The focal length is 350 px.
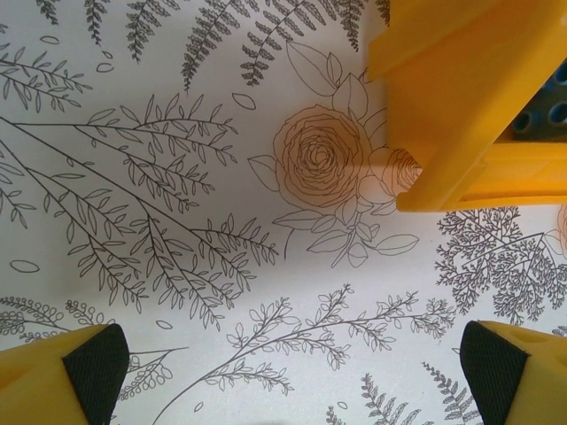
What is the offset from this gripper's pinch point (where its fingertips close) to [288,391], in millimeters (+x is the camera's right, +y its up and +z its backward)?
(-1, -36, -41)

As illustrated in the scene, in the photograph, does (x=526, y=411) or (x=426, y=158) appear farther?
(x=426, y=158)

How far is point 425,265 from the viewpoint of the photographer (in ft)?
0.491

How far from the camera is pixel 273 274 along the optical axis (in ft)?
0.430

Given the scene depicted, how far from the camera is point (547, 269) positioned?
0.556ft

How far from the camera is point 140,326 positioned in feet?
0.390

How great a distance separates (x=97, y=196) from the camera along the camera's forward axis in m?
0.113

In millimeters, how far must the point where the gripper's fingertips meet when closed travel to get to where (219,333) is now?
43

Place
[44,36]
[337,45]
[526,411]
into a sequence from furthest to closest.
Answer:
[337,45], [44,36], [526,411]

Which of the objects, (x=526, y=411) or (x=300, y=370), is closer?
(x=526, y=411)

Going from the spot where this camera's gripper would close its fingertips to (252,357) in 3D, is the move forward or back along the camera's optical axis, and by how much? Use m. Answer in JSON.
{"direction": "forward", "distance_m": 0.037}

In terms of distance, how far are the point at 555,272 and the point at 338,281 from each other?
0.387ft

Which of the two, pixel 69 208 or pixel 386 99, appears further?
pixel 386 99

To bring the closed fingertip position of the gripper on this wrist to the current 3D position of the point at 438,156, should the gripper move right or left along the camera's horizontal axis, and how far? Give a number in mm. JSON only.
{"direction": "right", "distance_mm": 41}

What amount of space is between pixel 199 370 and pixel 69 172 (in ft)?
0.269

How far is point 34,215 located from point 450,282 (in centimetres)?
16.3

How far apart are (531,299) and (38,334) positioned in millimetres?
208

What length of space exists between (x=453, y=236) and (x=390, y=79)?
74 mm

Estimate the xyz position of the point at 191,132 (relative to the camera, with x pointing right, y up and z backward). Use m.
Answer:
(-0.033, 0.028, -0.120)

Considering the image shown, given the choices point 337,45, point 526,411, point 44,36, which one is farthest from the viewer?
point 337,45

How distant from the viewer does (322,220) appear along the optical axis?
0.135 metres

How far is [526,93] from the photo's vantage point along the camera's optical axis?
7.6cm

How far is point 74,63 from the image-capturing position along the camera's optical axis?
0.359ft

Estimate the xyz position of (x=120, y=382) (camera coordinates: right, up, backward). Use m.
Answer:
(-0.045, -0.046, -0.092)

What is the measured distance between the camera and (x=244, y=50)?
12.4cm

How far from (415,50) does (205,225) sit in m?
0.089

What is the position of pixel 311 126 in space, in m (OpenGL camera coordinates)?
(0.010, 0.033, -0.132)
